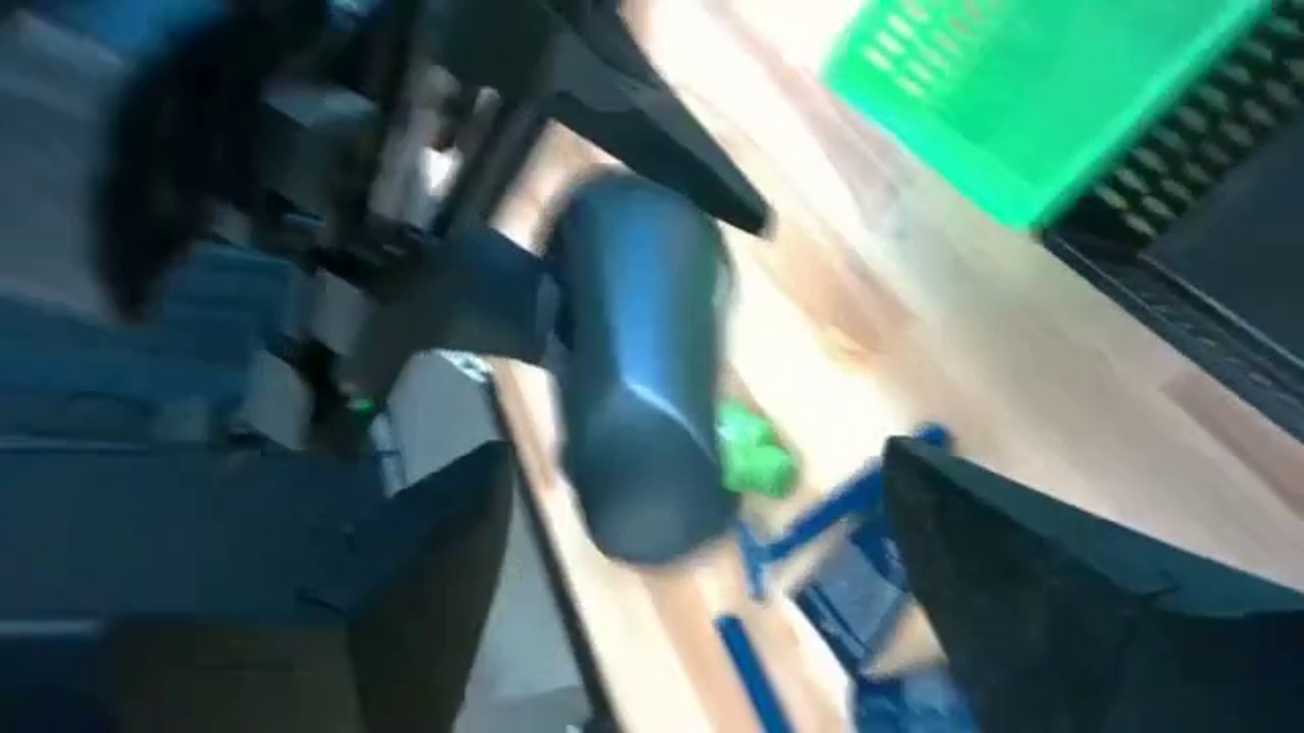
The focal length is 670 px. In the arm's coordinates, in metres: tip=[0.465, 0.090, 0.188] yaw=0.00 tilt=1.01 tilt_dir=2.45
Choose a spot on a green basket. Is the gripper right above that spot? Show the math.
Green basket: at (1015, 88)
Going straight down, the gripper lands at: (1105, 493)
Gap right in the image ~ -0.009 m
Gap up in the image ~ 0.160 m
Image right, in the arm's axes = (cos(yaw), sin(yaw)) = (cos(0.00), sin(0.00)) = (1.000, 0.000)
Image up, in the arm's axes = (-sin(yaw), cos(yaw)) = (0.000, 1.000)
Move = gap right * image right + gap up * image up = -0.009 * (1.000, 0.000) + 0.160 * (0.000, 1.000) = (-0.009, 0.160) m
New position = tip + move = (0.465, 0.090) + (-0.009, 0.160) = (0.456, 0.250) m
Length of the move = sqrt((-0.009)**2 + 0.160**2) = 0.160 m
Lined up (within 0.02 m)? 0.160 >= 0.02, so no
